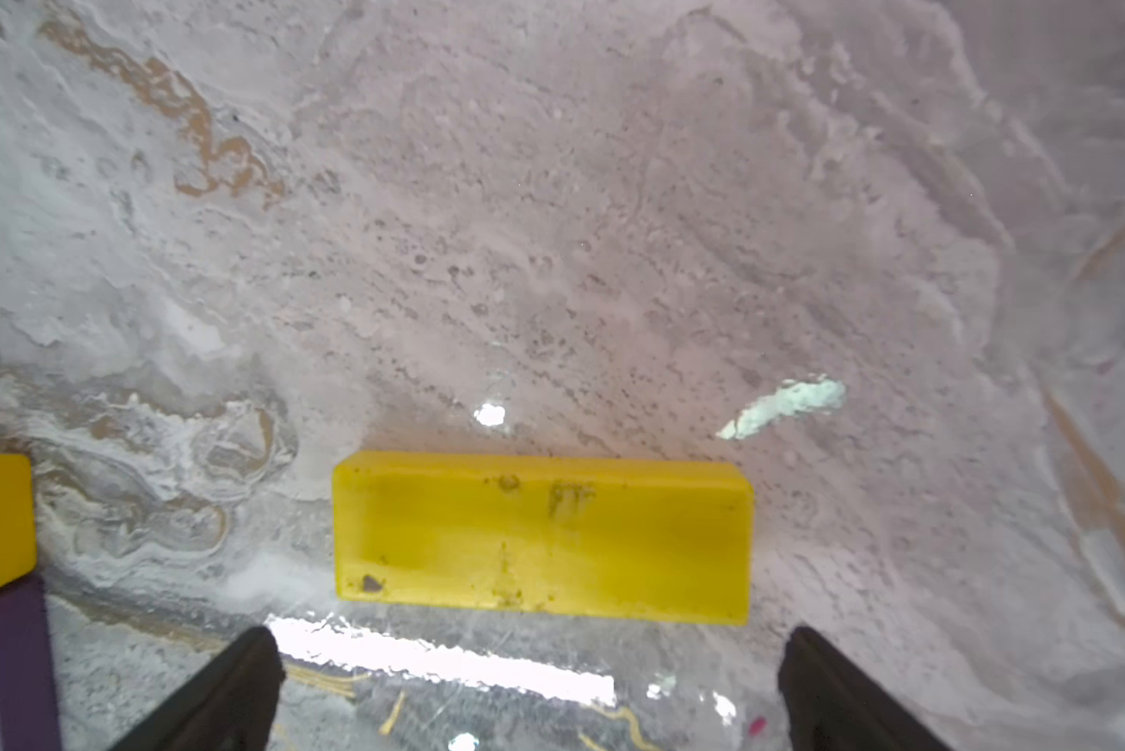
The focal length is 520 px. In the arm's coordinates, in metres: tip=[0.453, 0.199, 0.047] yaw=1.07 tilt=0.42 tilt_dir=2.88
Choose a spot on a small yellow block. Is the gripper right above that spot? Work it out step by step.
Small yellow block: pixel (543, 537)
Where the gripper would land: (535, 609)
Offset right in the image ≈ 0.002 m
Offset up in the image ≈ 0.016 m
Image right, in the arm's axes = (cos(yaw), sin(yaw)) = (cos(1.07), sin(1.07)) = (0.480, 0.877)
Image up, in the arm's axes = (-sin(yaw), cos(yaw)) = (-0.877, 0.480)
Move = offset right · image right + offset up · image up = 0.002 · (0.480, 0.877) + 0.016 · (-0.877, 0.480) = (-0.013, 0.009) m
New position = tip + move = (0.453, 0.199) + (-0.013, 0.009) = (0.440, 0.208) m
Distance to move = √((-0.013)² + 0.009²) = 0.016 m
Lined up (within 0.02 m)? 0.016 < 0.02, so yes
